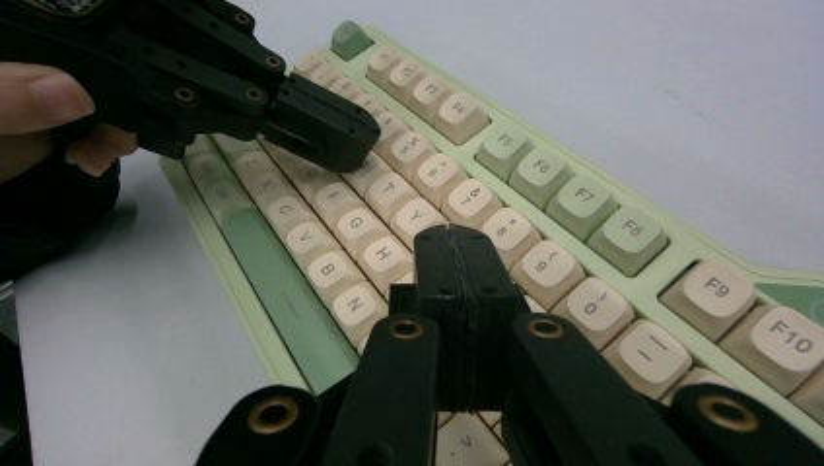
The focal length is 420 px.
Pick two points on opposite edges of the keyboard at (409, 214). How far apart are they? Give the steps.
Real size ≈ 22.9 cm
Edge pixels: (174, 189), (719, 248)
Apparent size = √((719 - 174)² + (248 - 189)²) = 548 px
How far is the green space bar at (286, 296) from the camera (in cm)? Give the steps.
Real size ≈ 1.7 cm
Edge pixels: (267, 308), (308, 283)
Apparent size = √((308 - 267)² + (308 - 283)²) = 48 px
Distance from the camera = focal length · real size / apparent size = 420 · 1.7 / 48 = 14.9 cm
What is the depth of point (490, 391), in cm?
7.6
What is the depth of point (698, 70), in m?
0.221
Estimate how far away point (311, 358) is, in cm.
13.9
